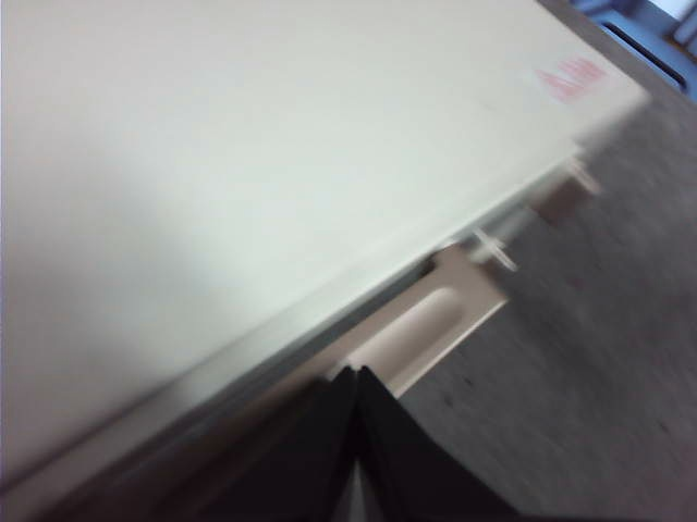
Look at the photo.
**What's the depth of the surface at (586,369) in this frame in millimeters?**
391

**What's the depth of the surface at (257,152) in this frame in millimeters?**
136

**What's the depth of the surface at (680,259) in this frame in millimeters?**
497

